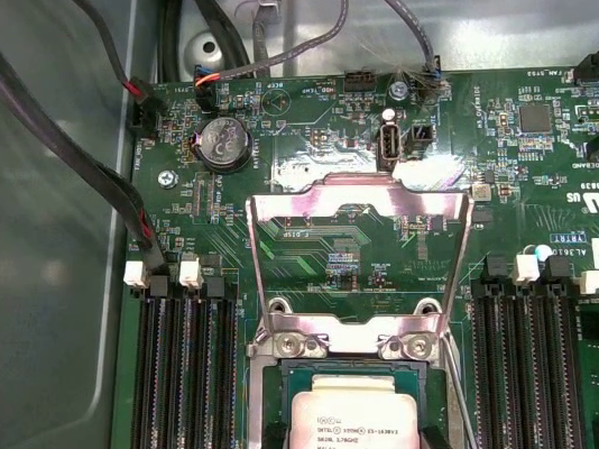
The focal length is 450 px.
what is distance of the cpu at (357,437) to the camera
Approximately 0.148 meters.

what is distance of the spot at pixel (11,402) to the camera
Approximately 0.119 meters.

what is distance of the spot at pixel (383,201) to the camera
Approximately 0.119 meters.

what is distance of the spot at pixel (348,150) to the camera
Approximately 0.178 meters.

